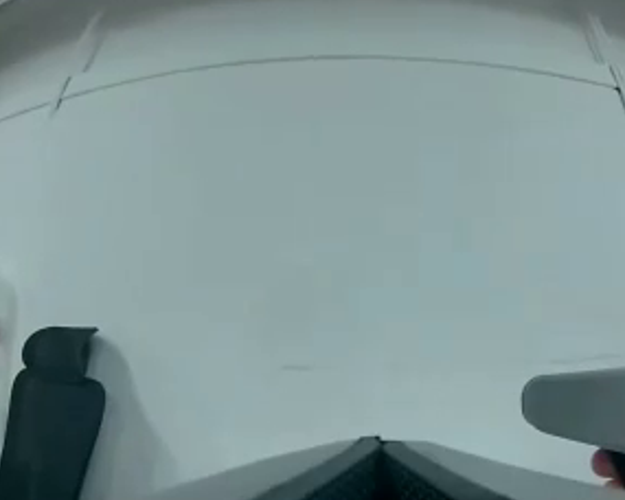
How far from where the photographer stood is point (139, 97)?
1.29 m

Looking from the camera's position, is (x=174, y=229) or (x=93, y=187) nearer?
(x=174, y=229)

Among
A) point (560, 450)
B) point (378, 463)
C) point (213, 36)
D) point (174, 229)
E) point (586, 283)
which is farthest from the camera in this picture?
point (213, 36)

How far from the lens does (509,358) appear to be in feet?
2.44

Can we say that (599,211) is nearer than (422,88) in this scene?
Yes

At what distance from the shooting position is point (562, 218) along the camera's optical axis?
84.2cm

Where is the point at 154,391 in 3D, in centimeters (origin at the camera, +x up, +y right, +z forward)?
(-38.9, -46.1, 88.0)

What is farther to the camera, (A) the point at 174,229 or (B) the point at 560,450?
(A) the point at 174,229

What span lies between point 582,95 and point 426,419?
134.3 centimetres

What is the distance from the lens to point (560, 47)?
1079mm

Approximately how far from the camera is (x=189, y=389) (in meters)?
0.87

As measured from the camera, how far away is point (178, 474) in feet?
2.60

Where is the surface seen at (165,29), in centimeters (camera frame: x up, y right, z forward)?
(102.9, -72.0, 141.2)

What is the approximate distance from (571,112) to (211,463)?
1662 mm

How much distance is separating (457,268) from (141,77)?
146.2 centimetres

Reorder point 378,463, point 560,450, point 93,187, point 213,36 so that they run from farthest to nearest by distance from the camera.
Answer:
1. point 213,36
2. point 93,187
3. point 560,450
4. point 378,463

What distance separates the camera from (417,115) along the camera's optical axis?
104.2 cm

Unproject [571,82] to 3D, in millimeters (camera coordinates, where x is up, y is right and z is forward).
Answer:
(716, 1000, 1014)

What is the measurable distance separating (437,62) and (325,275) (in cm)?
91.8

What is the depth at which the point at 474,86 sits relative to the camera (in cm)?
105.7

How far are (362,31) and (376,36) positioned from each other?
0.06 meters

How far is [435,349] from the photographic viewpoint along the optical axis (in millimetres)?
790

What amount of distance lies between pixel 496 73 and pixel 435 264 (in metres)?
0.83
